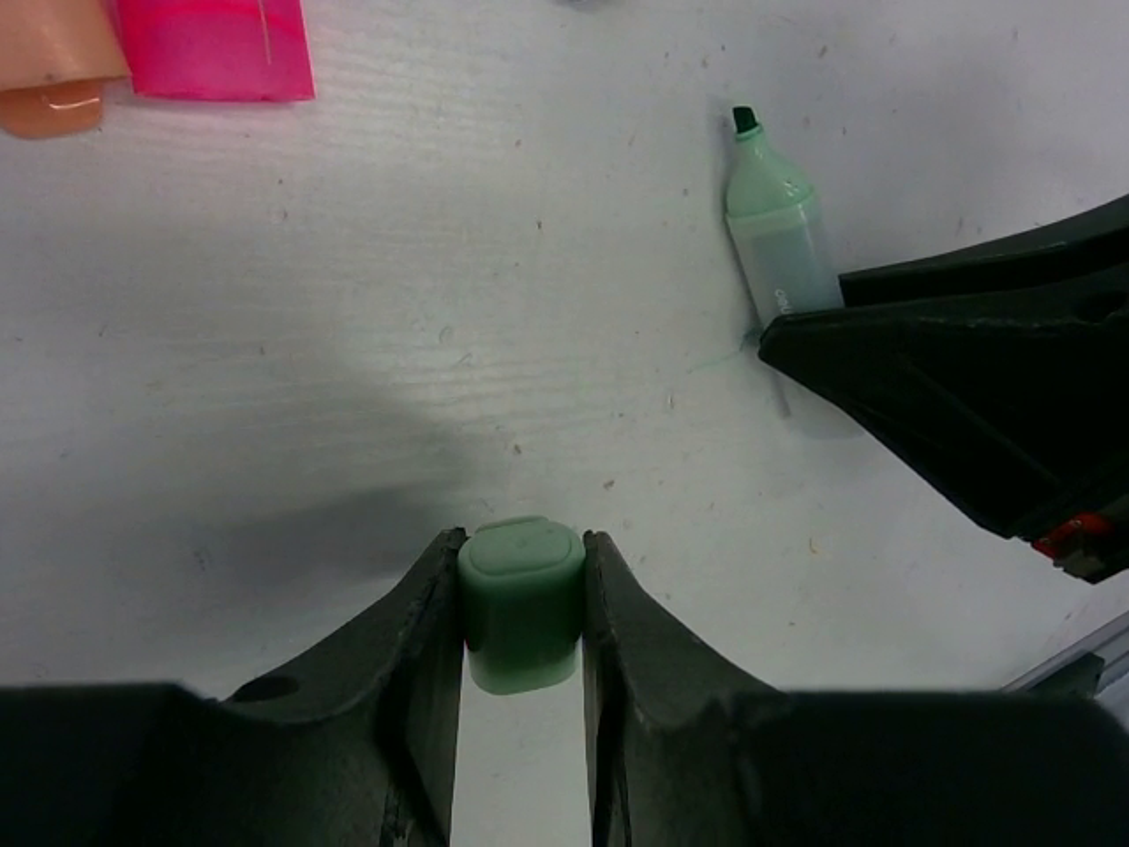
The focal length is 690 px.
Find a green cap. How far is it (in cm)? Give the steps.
Location: (519, 597)
Edges: (521, 517), (521, 692)
Span in pixels = 692 - 517 = 175 px
Real span ≈ 3.3 cm
Depth = focal length · real span / span in pixels = 690 · 3.3 / 175 = 13.0 cm
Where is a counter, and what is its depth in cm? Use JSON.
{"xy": [353, 353], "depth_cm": 14.3}
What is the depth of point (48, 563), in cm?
12.3
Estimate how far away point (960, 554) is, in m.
0.34
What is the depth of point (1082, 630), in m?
0.49
